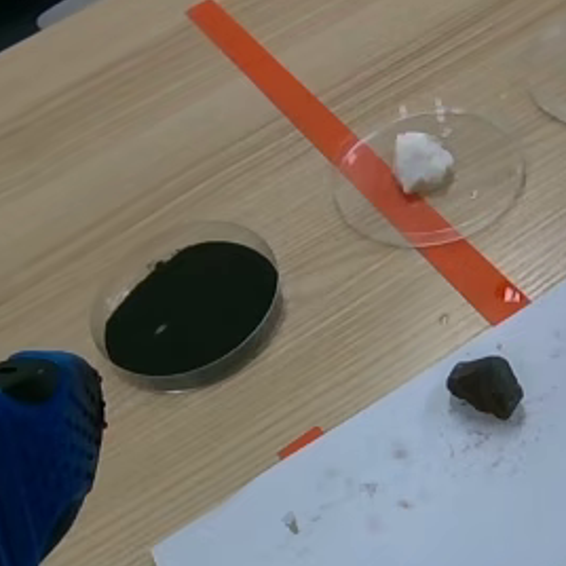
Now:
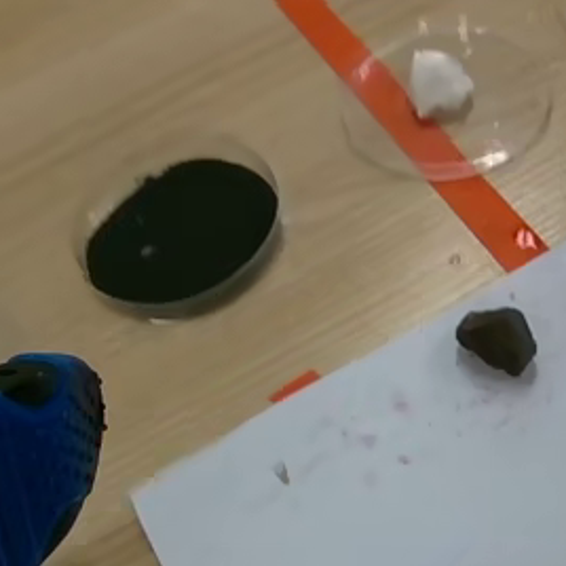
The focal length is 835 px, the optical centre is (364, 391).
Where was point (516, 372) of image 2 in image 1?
[505, 416]
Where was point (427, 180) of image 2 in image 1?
[415, 247]
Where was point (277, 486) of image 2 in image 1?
[288, 536]
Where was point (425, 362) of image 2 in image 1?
[420, 412]
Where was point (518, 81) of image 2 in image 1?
[494, 153]
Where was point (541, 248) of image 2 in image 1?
[524, 301]
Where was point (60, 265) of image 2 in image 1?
[81, 346]
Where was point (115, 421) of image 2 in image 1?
[135, 485]
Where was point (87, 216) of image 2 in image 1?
[105, 301]
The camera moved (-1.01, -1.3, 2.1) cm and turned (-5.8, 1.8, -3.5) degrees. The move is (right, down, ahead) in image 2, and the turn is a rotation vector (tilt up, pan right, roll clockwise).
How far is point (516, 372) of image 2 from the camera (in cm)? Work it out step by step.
Same point in image 1: (505, 416)
Lens distortion: small
Corrected for the turn = (505, 416) rotated by (5.8, -1.8, 3.5) degrees = (479, 339)
Disparity in x = 479 - 516 = -37 px
Pixels from centre = 479 - 364 = 115 px
Depth = (focal length * move right - pixels from centre * move ahead) / disparity = (835 * (-1.01) - 115 * 2.1) / (-37) = (-843.35 - 241.5) / (-37) = -1084.85 / (-37) = 29.3 cm
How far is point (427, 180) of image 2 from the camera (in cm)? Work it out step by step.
Same point in image 1: (415, 247)
Lens distortion: small
Corrected for the turn = (415, 247) rotated by (5.8, -1.8, 3.5) degrees = (401, 161)
Disparity in x = 401 - 427 = -26 px
Pixels from centre = 401 - 364 = 37 px
Depth = (focal length * move right - pixels from centre * move ahead) / disparity = (835 * (-1.01) - 37 * 2.1) / (-26) = (-843.35 - 77.7) / (-26) = -921.05 / (-26) = 35.4 cm
